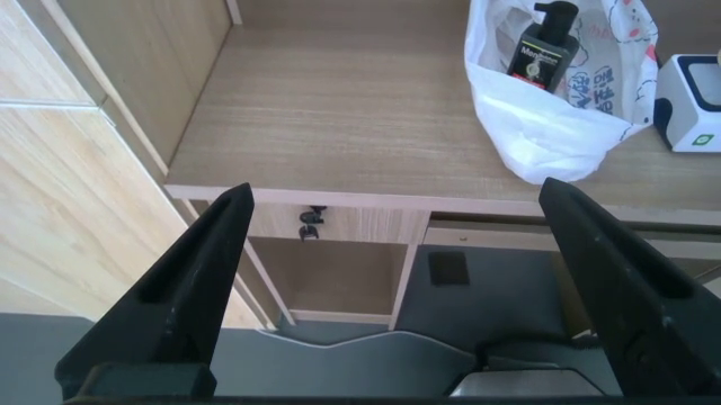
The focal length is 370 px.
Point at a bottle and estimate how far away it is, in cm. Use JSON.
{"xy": [546, 48], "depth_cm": 41.4}
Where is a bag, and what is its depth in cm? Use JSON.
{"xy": [554, 131], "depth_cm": 38.5}
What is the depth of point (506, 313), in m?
1.058
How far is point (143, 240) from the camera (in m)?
0.552
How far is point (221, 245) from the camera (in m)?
0.103
